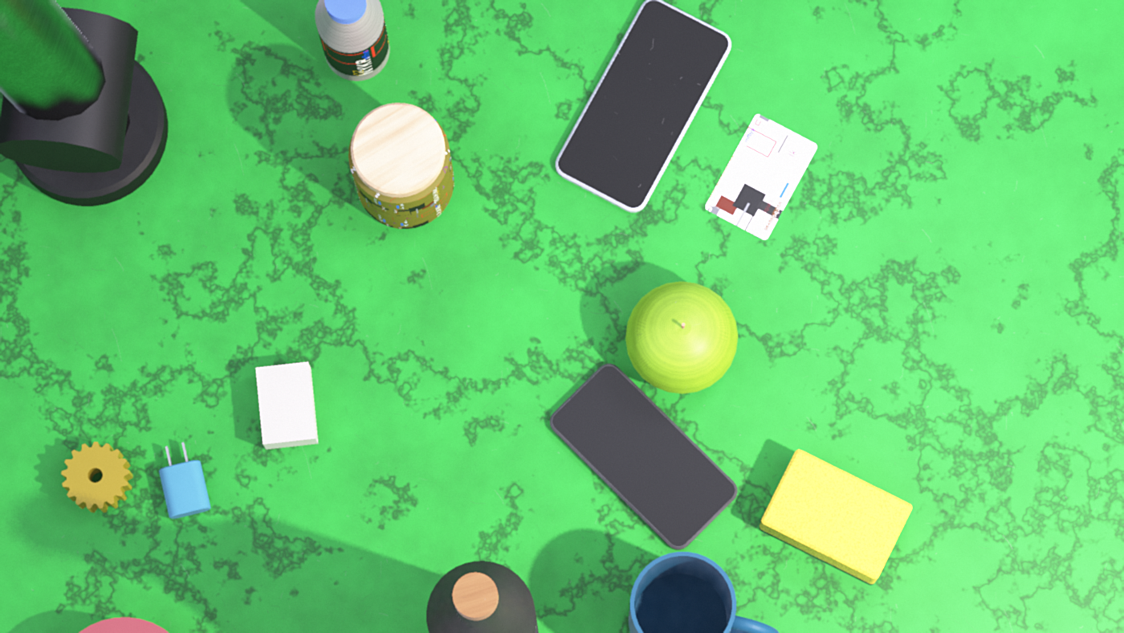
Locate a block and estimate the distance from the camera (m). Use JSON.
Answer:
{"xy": [287, 406], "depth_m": 2.561}

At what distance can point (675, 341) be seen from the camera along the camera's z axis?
2516 mm

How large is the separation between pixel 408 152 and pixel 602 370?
22.8 centimetres

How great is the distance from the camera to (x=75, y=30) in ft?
7.889

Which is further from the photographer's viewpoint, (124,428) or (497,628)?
(124,428)

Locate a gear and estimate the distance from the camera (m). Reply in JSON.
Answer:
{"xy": [88, 468], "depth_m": 2.555}

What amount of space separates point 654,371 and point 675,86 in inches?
9.42

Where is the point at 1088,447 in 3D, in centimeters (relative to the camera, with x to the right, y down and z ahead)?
(39.8, 9.9, 257.4)

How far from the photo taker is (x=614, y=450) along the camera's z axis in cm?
256.9

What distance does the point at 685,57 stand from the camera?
2.630 meters

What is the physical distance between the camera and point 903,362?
2589 millimetres

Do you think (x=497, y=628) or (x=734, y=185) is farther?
(x=734, y=185)

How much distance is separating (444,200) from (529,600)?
14.54 inches

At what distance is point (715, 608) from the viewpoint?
8.360ft

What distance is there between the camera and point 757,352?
259.1cm

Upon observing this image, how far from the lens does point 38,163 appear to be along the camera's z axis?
2535mm

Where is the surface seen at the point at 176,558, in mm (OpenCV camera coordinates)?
(-290, 182, 2563)

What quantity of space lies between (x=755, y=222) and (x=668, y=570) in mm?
282
